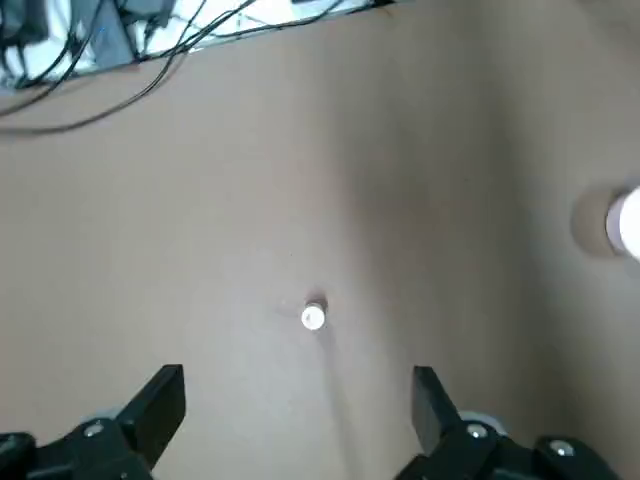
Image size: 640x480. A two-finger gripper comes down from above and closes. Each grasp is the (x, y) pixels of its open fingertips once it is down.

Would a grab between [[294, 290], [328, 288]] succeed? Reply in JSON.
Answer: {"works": false, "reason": "misses"}

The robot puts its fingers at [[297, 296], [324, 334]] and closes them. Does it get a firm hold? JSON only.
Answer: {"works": true}

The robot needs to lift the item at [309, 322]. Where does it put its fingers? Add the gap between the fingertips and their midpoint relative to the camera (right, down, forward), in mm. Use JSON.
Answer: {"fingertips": [[297, 312], [330, 314]], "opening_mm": 51, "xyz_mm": [-12, 104, 593]}

